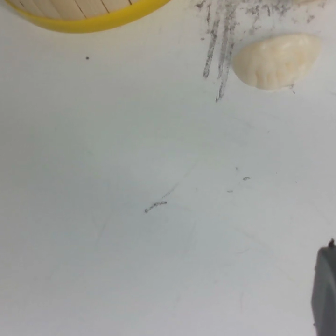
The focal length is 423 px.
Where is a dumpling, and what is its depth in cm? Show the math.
Position in the image: (275, 61)
Endpoints: (233, 71), (318, 54)
Size in pixels = √((318 - 233)² + (71 - 54)²) = 87 px
Physical size ≈ 5.3 cm
Depth = focal length × physical size / size in pixels = 423 × 5.3 / 87 = 25.8 cm
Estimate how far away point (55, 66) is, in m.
0.330
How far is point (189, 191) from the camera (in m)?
0.268
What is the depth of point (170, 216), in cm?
26.7
